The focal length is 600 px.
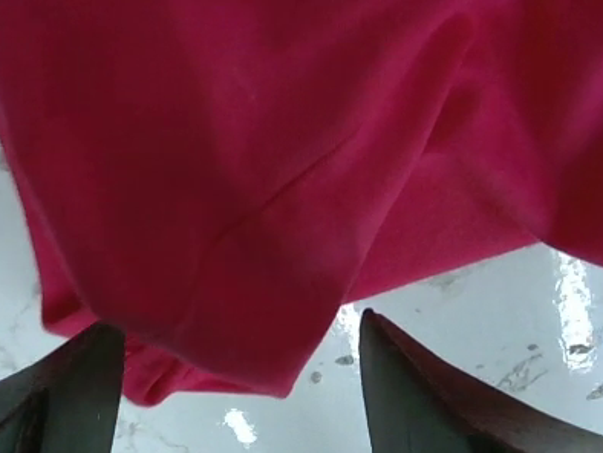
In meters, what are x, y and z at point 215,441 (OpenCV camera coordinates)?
(-0.031, 0.077, 0.210)

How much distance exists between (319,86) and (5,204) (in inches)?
3.36

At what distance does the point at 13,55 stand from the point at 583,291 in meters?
0.156

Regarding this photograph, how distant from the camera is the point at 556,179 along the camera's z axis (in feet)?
0.421

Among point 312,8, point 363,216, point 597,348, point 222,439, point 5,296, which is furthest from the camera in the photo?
point 222,439

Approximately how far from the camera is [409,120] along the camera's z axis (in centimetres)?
12.3

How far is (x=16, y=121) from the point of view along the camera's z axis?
0.123m

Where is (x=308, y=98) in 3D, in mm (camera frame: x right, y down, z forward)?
(1, -25, 120)

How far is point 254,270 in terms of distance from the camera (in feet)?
0.451

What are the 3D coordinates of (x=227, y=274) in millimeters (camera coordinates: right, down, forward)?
(-17, 11, 137)

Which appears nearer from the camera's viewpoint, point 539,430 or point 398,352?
point 539,430

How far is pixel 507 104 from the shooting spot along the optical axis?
12.4 cm

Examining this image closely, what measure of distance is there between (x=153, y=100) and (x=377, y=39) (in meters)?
0.046

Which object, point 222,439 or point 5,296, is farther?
point 222,439

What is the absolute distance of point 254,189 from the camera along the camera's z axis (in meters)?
0.130

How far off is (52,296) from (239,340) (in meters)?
0.059

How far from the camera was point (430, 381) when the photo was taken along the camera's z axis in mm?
99

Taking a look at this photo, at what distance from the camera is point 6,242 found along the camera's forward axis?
153 millimetres

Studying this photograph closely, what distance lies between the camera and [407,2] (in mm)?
110

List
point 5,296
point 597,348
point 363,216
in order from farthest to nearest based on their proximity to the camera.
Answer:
point 597,348 → point 5,296 → point 363,216

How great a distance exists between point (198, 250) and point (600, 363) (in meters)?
0.133

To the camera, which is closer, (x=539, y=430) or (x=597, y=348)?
(x=539, y=430)

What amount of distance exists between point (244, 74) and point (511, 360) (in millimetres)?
125
